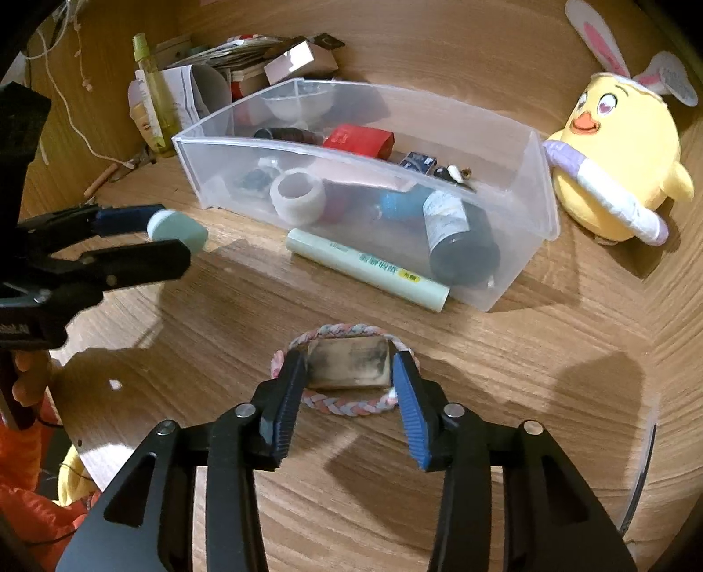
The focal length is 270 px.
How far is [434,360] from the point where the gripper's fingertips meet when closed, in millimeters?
46

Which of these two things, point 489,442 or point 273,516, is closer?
point 489,442

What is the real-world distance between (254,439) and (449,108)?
0.873 ft

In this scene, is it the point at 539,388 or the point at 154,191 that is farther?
the point at 154,191

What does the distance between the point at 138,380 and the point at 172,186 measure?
231 millimetres

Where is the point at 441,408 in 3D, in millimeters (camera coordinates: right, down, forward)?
(30, 38, 78)

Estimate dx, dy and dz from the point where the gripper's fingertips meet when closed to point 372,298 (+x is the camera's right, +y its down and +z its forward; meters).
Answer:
(0.014, -0.033, 0.030)

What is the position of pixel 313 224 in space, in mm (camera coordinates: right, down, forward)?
(-21, -44, 171)

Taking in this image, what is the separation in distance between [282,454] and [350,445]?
51mm

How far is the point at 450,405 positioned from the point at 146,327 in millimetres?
189

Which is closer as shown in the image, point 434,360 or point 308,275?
point 434,360

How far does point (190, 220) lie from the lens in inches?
4.62

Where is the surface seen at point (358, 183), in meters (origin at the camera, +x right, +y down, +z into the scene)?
(0.005, -0.052, 0.123)

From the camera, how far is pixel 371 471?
0.10 m

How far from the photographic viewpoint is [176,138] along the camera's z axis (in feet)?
0.51

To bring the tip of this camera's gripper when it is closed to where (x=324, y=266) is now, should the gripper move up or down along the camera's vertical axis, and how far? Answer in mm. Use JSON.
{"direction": "up", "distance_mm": 53}

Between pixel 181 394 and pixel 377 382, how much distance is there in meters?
0.11

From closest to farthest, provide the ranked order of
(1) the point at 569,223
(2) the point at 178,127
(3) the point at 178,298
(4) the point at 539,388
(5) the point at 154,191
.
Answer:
(4) the point at 539,388, (3) the point at 178,298, (1) the point at 569,223, (5) the point at 154,191, (2) the point at 178,127

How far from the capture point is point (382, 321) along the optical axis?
0.492 feet

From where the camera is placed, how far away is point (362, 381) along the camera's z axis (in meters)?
0.12

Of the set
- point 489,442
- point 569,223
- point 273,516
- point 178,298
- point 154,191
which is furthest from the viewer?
point 154,191

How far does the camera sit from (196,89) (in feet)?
0.73

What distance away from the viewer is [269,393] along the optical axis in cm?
9.0

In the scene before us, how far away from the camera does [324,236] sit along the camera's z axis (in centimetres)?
17.6

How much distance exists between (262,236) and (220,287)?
0.166ft

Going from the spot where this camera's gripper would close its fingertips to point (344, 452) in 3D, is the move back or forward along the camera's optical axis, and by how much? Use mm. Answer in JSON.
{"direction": "back", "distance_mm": 19}

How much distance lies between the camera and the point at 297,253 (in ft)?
0.59
